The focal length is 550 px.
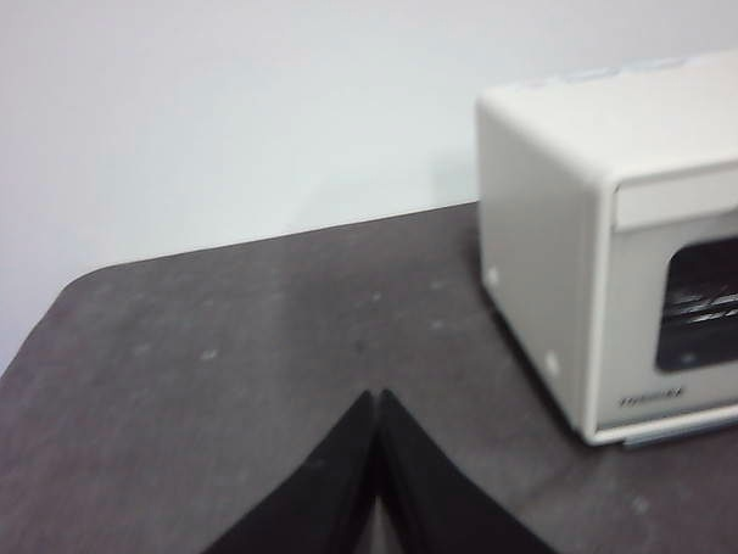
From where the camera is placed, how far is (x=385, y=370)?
0.475 m

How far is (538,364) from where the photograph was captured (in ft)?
1.299

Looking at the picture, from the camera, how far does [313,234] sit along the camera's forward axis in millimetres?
741

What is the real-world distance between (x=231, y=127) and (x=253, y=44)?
99 mm

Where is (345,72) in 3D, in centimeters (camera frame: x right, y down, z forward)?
(-2.8, -24.5, 66.1)

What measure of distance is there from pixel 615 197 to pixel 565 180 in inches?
1.44

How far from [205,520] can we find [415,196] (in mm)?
501

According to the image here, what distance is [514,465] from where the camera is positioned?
36.9cm

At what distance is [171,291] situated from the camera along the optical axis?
0.653 m

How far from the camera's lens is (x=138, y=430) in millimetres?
451

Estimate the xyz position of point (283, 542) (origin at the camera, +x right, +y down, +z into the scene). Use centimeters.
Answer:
(-1.1, 3.3, 7.0)

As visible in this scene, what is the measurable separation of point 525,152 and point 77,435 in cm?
40.8

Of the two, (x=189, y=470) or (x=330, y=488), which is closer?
(x=330, y=488)

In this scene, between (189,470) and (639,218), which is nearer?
(639,218)

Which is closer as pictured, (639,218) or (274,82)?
(639,218)

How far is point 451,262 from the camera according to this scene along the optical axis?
626 millimetres

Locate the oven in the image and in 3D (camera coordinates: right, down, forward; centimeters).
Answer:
(626, 248), at (12.9, -1.4, 27.5)

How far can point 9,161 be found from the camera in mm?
656
